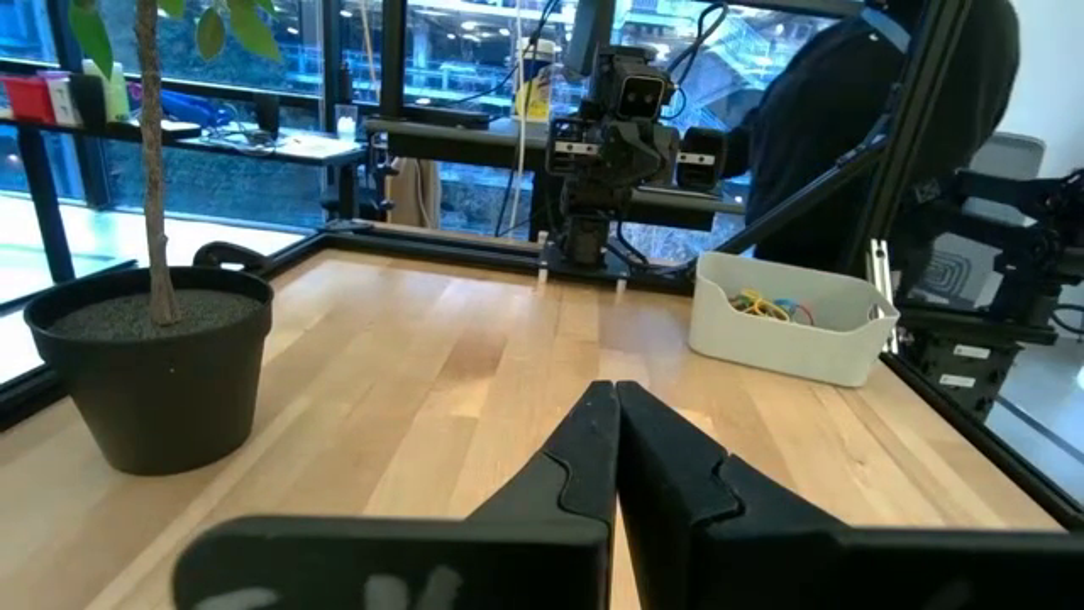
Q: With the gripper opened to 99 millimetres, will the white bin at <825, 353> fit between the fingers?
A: no
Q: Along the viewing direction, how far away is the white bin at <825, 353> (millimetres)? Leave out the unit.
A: 534
